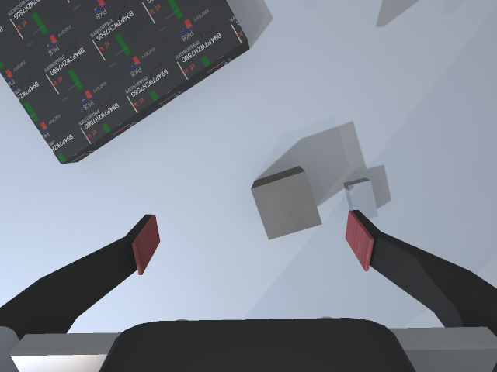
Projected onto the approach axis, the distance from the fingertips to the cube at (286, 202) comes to 9 cm.
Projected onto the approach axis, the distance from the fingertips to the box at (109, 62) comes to 16 cm.
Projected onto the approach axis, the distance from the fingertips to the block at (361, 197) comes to 12 cm.
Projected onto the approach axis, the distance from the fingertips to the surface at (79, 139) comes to 14 cm.
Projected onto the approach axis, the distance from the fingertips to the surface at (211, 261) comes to 13 cm.
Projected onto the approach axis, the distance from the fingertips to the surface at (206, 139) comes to 16 cm.
